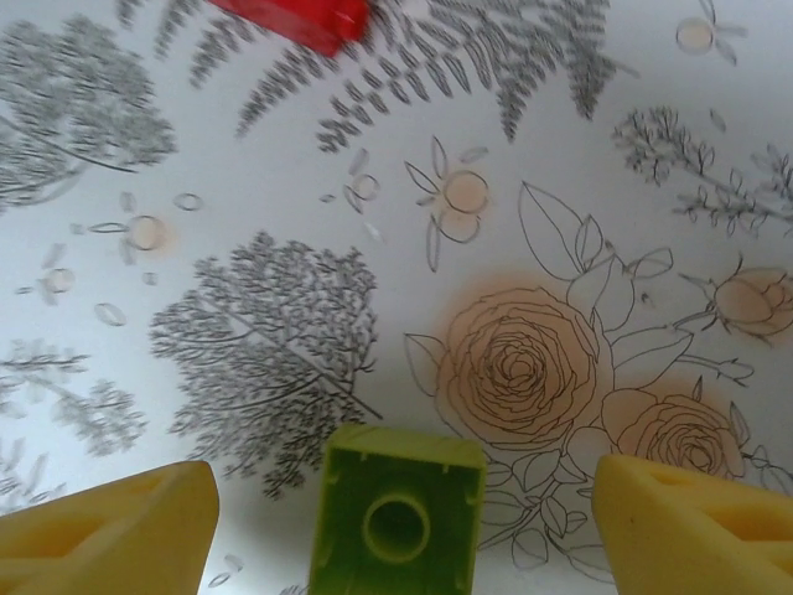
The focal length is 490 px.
Prompt: For a straight-on approach to the green lego at x=397, y=496, what lateral and vertical repositioning does the gripper need first?
Response: left by 2 mm / down by 3 mm

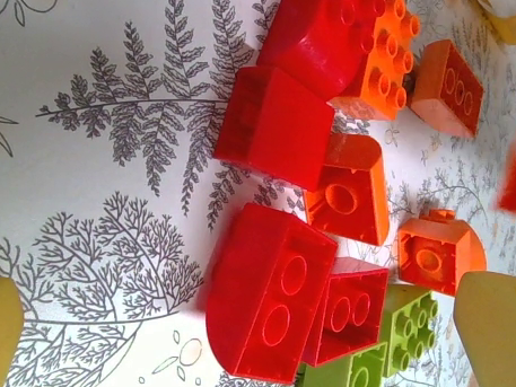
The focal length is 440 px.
Prompt: For a straight-on approach to the red brick, what lateral and vertical repositioning does the gripper need first?
Response: right by 11 mm / down by 33 mm

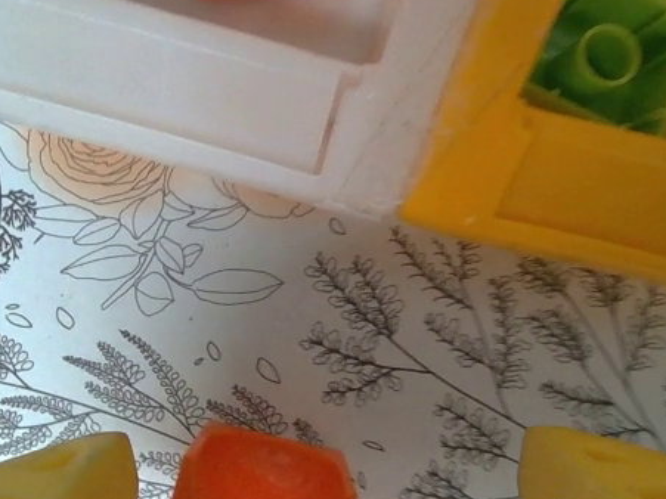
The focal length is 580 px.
Prompt: For a straight-on approach to the white bin at x=141, y=61, what lateral and vertical repositioning does the gripper need first?
Response: left by 32 mm / up by 58 mm

